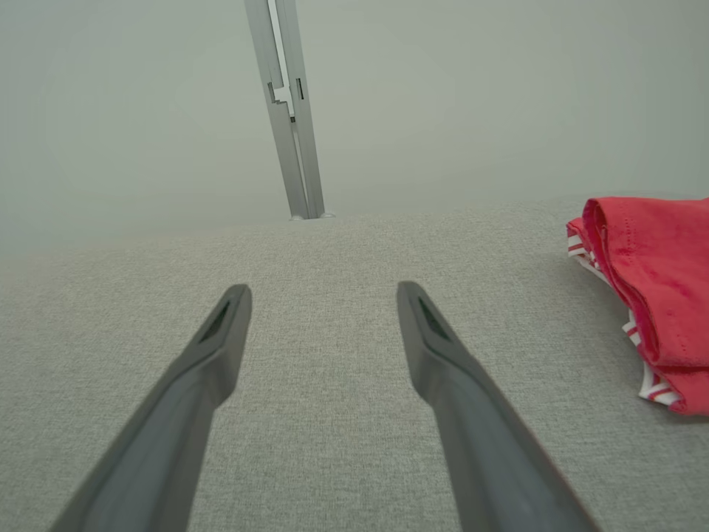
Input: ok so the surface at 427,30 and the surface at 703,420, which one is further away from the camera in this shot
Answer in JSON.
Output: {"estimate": "surface at 427,30"}
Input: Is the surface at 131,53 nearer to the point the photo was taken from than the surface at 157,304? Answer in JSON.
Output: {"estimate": false}
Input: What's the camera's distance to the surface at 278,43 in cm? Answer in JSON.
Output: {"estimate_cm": 61.0}
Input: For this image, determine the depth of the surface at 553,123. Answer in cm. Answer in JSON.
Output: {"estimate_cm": 68.4}
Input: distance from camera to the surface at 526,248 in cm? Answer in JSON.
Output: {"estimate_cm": 35.6}
